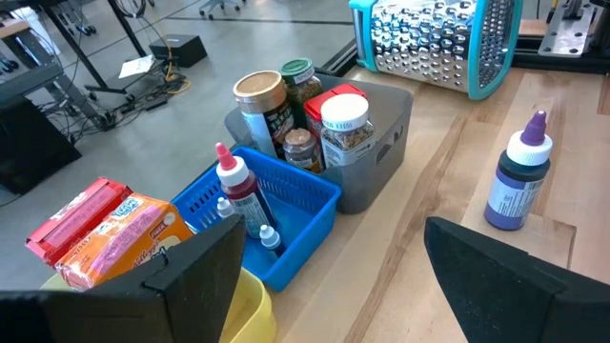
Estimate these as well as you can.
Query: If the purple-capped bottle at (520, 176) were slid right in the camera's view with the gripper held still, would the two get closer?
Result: no
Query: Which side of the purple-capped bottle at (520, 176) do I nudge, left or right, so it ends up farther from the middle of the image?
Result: left
